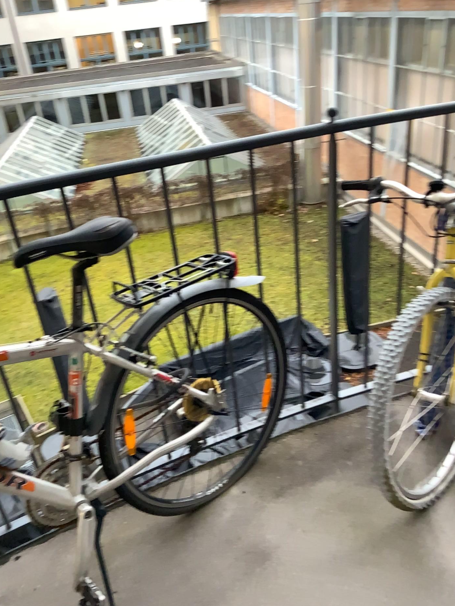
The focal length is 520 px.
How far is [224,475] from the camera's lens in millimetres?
1670

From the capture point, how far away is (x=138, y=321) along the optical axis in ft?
4.30

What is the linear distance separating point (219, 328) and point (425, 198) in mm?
685

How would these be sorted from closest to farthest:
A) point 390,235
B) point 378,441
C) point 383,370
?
point 383,370 < point 378,441 < point 390,235

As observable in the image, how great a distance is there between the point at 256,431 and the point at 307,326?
40 centimetres

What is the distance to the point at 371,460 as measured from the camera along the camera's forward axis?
167 cm

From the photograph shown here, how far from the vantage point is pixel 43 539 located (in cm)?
155

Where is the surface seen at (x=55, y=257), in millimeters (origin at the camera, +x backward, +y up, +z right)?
(-1222, 107, -406)

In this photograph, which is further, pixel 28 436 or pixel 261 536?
pixel 261 536

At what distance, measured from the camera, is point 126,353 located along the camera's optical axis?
1.26 metres

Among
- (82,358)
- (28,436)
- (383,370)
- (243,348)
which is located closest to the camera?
(28,436)

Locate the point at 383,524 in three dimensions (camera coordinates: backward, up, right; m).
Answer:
(-1.48, -0.63, 0.44)

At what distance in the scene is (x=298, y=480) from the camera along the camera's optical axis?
5.40ft

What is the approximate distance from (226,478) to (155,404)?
40 cm

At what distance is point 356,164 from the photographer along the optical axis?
152 cm

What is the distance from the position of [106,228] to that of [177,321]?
1.18ft

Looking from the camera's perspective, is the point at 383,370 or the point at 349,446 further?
the point at 349,446

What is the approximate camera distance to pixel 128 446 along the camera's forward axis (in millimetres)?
1400

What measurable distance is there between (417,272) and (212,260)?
715 mm

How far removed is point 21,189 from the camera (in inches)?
47.1

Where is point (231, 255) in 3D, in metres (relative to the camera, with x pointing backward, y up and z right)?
(-1.53, 0.14, 0.01)

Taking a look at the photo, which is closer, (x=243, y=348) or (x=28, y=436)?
(x=28, y=436)

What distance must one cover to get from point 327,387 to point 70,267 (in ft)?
3.45
